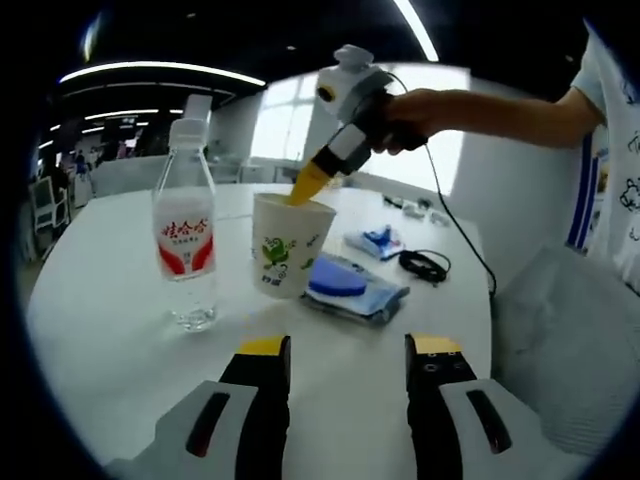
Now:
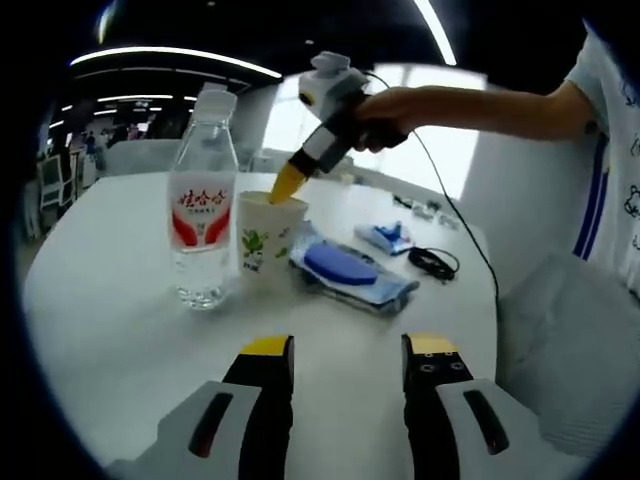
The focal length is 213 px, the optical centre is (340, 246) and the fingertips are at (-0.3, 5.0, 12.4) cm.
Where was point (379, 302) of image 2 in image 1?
[368, 313]
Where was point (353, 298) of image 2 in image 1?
[342, 310]
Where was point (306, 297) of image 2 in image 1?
[294, 313]
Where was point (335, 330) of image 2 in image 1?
[325, 343]
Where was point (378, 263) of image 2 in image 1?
[368, 271]
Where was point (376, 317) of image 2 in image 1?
[366, 328]
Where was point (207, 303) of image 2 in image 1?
[201, 325]
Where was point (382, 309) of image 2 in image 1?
[371, 320]
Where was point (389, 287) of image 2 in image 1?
[378, 296]
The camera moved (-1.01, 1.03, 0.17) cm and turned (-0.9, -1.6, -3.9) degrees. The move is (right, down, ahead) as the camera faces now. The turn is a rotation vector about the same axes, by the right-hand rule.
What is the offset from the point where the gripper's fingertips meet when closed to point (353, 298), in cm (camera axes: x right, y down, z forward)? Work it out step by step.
Match in image 1: (342, 310)
Lens distortion: small
With the camera's turn undone = (342, 310) rotated by (0.9, 1.6, 3.9) degrees = (344, 307)
Parallax in x = 344 − 353 = -9 px, too small to triangulate
Estimated depth ≈ 22.5 cm
Right of the camera = (x − centre x) × depth / focal length = (353 − 340) × 22.5 / 213 = 1.4 cm
Down from the camera = (y − centre y) × depth / focal length = (298 − 246) × 22.5 / 213 = 5.5 cm
From the fingertips = (right, down, depth) − fingertips = (1.4, 5.5, 22.5) − (-0.3, 5.0, 12.4) = (1.7, 0.5, 10.1) cm
Between the fingers? no
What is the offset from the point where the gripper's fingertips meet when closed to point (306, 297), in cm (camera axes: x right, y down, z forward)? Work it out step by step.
Match in image 1: (294, 313)
Lens distortion: small
With the camera's turn undone = (294, 313) rotated by (0.9, 1.6, 3.9) degrees = (296, 306)
Parallax in x = 296 − 306 = -10 px
Pixels from centre = 296 − 340 = -44 px
Depth = (focal length × move right − pixels from centre × move ahead) / parallax = (213 × (-1.01) − (-44) × 0.17) / (-10) = (-215.13 − (-7.48)) / (-10) = -207.65 / (-10) = 20.8 cm
Right of the camera ≈ -3.5 cm
Down from the camera ≈ 5.2 cm
From the fingertips = (right, down, depth) − fingertips = (-3.5, 5.2, 20.8) − (-0.3, 5.0, 12.4) = (-3.2, 0.2, 8.4) cm
Between the fingers? no
